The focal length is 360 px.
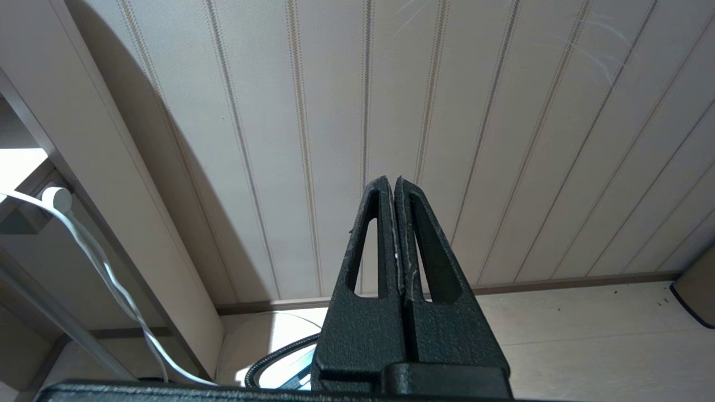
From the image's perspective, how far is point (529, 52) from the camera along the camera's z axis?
675 mm

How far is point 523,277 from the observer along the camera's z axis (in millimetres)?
1223

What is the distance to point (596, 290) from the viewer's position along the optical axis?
1274mm

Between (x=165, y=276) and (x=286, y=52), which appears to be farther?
(x=165, y=276)

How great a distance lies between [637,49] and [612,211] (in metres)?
0.508

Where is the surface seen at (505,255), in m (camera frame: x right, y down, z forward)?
(0.470, 0.167, 1.129)

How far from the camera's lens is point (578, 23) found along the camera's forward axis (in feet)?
2.112

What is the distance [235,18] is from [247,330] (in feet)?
2.974

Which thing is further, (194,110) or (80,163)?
(194,110)

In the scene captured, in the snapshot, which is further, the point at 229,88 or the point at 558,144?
the point at 558,144

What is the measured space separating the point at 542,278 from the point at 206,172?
112.7 centimetres

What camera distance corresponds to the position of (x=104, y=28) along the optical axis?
1.918 ft

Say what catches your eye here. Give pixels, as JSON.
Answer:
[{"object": "white cord", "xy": [106, 268]}]

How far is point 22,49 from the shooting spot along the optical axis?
42.9cm

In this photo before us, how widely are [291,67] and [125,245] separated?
16.98 inches

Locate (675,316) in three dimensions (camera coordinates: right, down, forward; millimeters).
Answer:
(1110, 397, 1231)

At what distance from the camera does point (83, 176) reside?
0.518 metres

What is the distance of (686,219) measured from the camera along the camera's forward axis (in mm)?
1098
